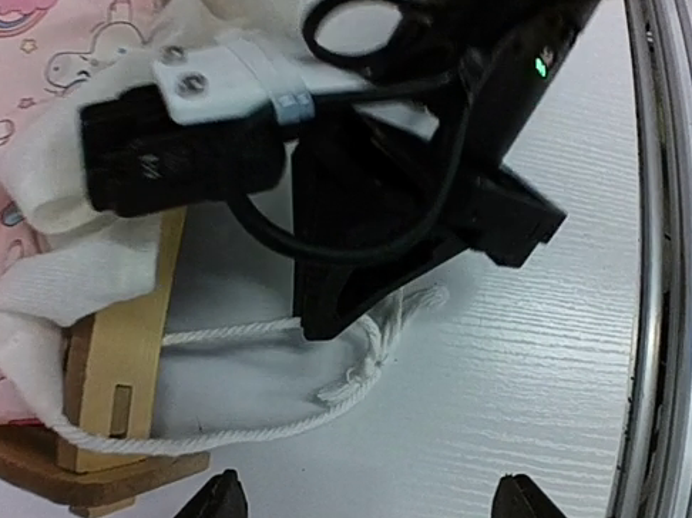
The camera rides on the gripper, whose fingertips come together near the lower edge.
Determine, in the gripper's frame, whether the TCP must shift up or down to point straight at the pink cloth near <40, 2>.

It's up in the gripper's frame.

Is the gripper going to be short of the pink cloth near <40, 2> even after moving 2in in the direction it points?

yes

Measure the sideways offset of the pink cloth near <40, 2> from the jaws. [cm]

It's 14.1cm left.

